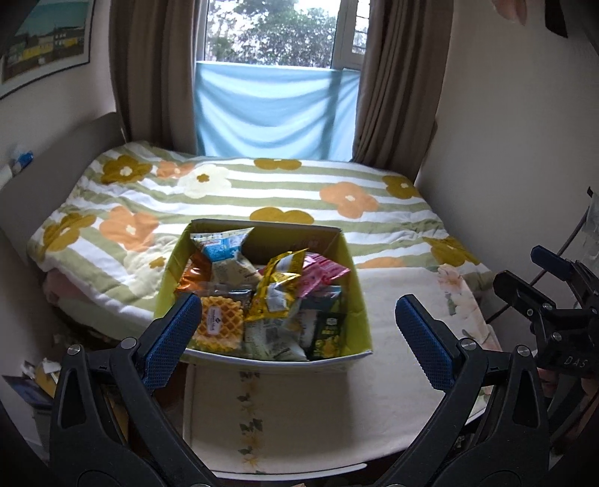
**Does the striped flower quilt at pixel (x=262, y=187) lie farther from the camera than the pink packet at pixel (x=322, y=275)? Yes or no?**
Yes.

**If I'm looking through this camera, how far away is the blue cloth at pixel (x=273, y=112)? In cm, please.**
Approx. 138.7 cm.

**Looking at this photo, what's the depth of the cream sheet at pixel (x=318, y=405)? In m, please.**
Approx. 0.299 m.

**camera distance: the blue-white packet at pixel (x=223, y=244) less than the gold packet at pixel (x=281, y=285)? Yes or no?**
No.

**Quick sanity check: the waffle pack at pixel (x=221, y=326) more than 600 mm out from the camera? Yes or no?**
No.

